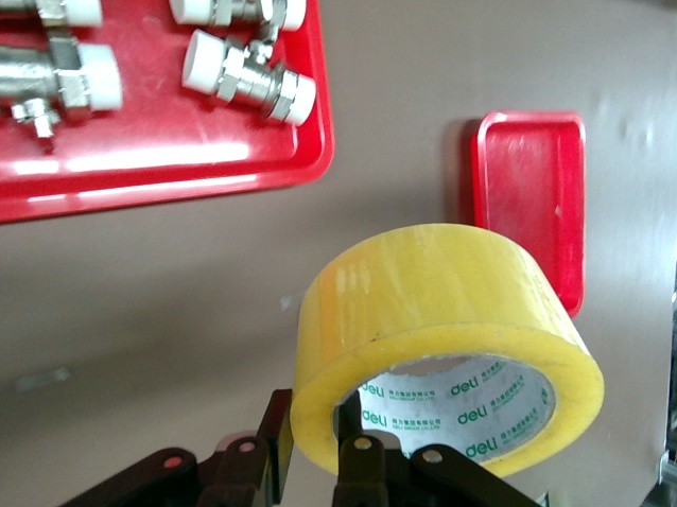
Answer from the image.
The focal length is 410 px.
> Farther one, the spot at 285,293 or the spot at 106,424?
spot at 285,293
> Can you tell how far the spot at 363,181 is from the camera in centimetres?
46.0
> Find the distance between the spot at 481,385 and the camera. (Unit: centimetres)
19.6
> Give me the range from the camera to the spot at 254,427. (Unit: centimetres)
41.0
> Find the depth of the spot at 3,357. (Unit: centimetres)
29.2
